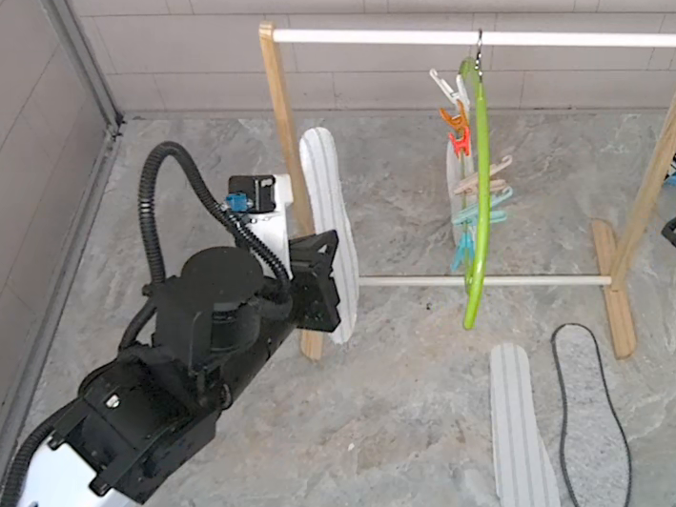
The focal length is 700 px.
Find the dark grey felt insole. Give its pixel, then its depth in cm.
(597, 450), 85.3 cm
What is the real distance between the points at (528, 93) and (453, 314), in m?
0.45
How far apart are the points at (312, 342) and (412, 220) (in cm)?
24.1
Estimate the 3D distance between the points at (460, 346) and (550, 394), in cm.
13.2
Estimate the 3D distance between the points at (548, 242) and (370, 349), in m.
0.32
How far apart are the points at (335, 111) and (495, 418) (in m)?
0.61
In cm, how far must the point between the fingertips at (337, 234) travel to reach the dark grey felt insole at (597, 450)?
44.0
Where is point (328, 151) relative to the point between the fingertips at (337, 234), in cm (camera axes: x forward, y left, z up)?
-2.1, 0.6, 8.1
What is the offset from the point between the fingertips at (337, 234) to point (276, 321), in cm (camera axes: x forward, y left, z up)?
-12.0, 3.4, -5.8
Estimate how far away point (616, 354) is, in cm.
94.1
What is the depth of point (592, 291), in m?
1.00
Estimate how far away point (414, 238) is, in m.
1.06
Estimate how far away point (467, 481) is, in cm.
83.4
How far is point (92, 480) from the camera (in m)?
0.44
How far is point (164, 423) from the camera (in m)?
0.46
